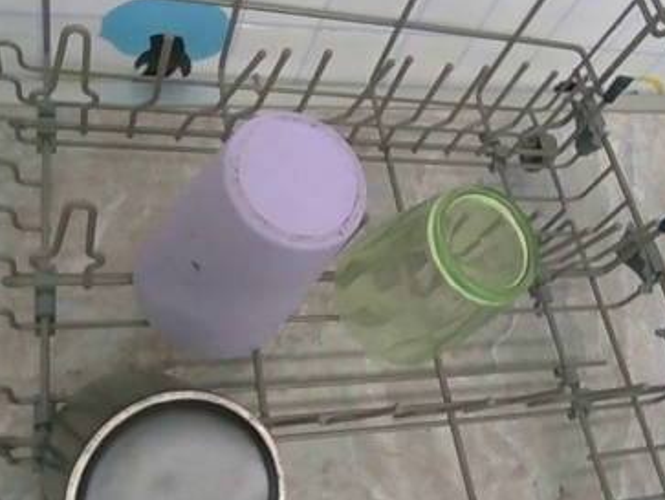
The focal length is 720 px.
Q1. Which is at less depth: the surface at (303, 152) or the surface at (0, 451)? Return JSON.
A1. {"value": "surface at (303, 152)"}

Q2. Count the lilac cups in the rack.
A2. One

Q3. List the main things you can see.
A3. A wire dish rack holding a lilac cup, a green glass and a round metal-rimmed container, with a blue shape bearing a black figure behind it.

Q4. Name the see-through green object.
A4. A drinking glass

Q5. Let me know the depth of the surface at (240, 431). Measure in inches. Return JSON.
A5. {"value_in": 10.4}

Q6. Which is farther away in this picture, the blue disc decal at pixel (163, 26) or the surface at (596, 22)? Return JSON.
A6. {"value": "surface at (596, 22)"}

